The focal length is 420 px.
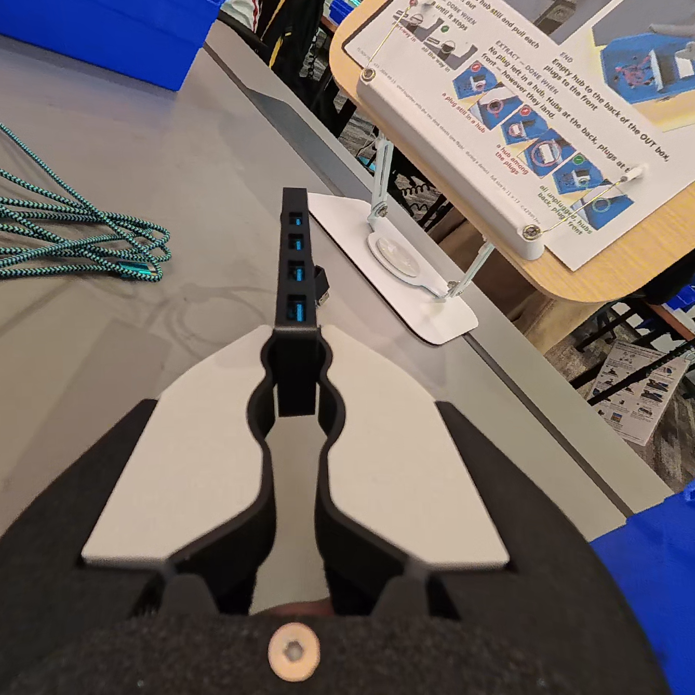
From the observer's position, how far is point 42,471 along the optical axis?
0.478 ft

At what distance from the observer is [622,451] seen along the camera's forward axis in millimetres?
555

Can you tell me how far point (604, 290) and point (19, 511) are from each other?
14.80 inches

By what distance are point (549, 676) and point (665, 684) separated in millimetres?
17

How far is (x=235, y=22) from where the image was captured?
1.167 m

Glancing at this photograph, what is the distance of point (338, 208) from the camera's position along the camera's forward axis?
0.508 meters

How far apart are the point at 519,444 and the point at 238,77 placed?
0.628 meters

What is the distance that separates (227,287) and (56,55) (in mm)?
281

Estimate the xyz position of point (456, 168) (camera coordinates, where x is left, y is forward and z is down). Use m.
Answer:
(-0.081, 0.341, -0.138)

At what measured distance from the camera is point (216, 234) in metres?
0.323

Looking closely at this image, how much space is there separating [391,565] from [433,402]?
0.133ft

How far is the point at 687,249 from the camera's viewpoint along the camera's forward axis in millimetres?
330

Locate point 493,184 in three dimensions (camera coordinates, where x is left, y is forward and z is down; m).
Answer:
(-0.108, 0.341, -0.124)

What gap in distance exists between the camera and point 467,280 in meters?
0.460

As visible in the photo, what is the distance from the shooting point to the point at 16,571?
54 mm

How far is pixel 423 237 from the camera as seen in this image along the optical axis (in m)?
0.651

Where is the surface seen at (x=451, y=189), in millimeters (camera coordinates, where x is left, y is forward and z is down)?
(-82, 361, -129)
